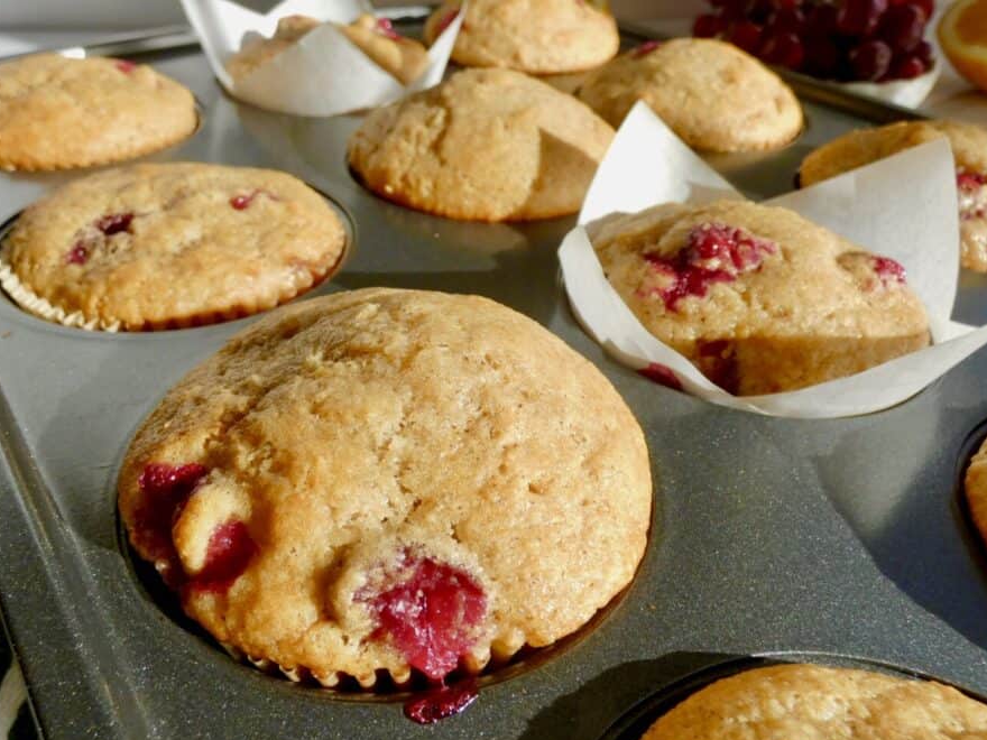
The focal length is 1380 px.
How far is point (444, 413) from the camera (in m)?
0.197
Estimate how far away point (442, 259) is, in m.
0.270
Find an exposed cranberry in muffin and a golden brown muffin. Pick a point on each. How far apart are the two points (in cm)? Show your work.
Exposed cranberry in muffin: at (706, 261), depth ≈ 24.3 cm
Golden brown muffin: at (390, 487), depth ≈ 19.2 cm
Offset in the image plane ≈ 6.5 cm
Depth offset = 24.3 - 19.2 = 5.1 cm
Distance = sqrt(offset in the image plane^2 + depth offset^2) = sqrt(6.5^2 + 5.1^2) = 8.3 cm
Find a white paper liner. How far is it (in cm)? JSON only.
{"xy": [838, 203], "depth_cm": 26.7}
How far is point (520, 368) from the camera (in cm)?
20.5
